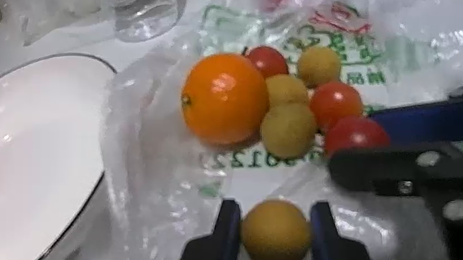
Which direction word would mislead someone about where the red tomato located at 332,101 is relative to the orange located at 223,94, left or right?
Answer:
left
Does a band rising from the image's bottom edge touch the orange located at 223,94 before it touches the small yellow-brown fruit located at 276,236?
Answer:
no
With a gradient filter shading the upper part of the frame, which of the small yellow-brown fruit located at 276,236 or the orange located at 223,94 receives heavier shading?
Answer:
the orange
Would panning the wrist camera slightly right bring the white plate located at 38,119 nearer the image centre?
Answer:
no
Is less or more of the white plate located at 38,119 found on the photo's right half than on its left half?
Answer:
less
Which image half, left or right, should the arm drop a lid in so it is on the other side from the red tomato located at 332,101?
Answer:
left
